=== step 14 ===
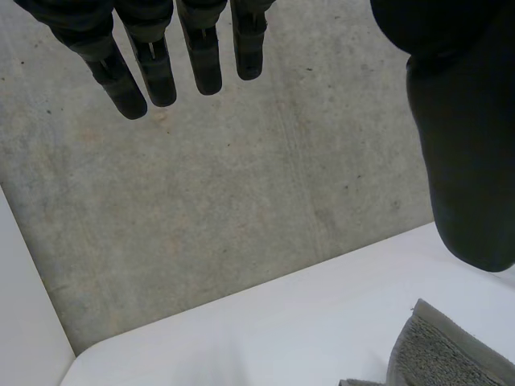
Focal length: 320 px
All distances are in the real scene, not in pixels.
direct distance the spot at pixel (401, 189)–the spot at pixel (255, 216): 362 millimetres.
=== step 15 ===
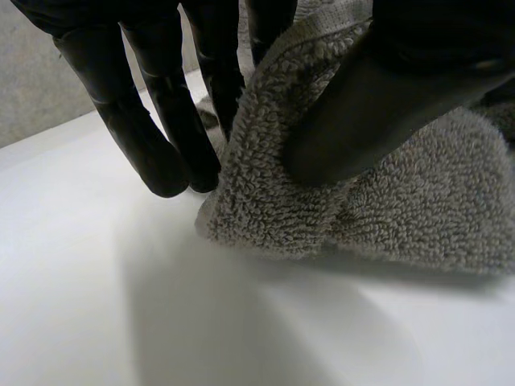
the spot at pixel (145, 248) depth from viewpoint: 283 millimetres.
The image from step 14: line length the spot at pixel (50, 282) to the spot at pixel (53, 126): 307 millimetres.
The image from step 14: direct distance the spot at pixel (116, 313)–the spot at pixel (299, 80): 624 millimetres.
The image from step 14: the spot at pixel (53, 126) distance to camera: 590 millimetres.
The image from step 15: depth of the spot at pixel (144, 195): 344 millimetres.
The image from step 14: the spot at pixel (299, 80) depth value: 670 millimetres.
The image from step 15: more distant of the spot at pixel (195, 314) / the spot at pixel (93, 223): The spot at pixel (93, 223).
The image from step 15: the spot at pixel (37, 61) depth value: 513 millimetres.
